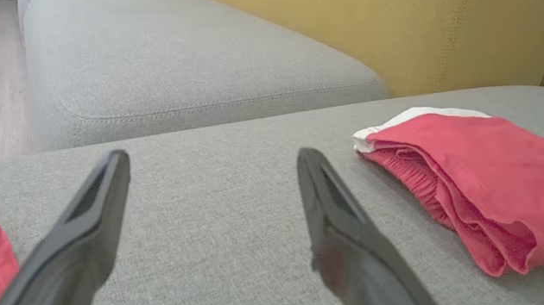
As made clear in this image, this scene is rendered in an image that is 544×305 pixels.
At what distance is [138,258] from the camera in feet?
0.748

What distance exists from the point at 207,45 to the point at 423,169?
1.593 feet

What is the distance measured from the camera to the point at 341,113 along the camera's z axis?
460mm

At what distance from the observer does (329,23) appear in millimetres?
905

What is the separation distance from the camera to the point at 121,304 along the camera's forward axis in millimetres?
200

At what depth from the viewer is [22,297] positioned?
0.189ft

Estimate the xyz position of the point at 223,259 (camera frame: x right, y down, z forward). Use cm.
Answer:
(-2.7, 5.9, 23.4)

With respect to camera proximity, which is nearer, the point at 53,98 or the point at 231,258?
the point at 231,258

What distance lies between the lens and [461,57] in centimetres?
71.7

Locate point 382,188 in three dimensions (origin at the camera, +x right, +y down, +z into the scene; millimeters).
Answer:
(77, 25, 313)

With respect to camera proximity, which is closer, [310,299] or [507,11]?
[310,299]

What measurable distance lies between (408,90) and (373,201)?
20.40 inches

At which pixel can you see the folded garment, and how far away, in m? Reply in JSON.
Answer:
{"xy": [514, 192], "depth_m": 0.262}

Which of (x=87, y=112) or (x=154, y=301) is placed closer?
(x=154, y=301)

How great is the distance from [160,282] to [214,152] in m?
0.157

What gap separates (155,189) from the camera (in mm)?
292

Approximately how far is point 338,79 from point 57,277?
650 mm

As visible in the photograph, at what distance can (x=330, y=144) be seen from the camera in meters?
0.377
